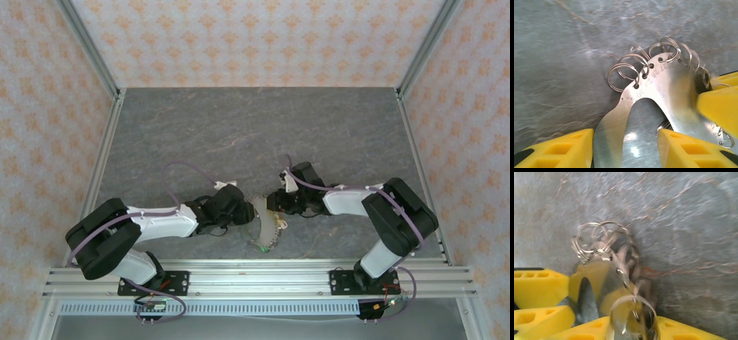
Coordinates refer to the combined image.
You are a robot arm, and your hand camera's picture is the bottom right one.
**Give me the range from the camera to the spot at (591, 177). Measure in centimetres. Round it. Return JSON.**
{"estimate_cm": 13}

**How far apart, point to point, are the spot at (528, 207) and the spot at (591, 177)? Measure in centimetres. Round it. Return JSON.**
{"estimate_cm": 18}

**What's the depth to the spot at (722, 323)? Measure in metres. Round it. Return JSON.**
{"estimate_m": 0.07}

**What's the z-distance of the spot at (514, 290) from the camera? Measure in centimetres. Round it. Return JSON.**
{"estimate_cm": 15}

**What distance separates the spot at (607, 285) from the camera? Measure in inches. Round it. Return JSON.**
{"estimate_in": 4}

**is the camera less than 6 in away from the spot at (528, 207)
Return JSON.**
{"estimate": false}

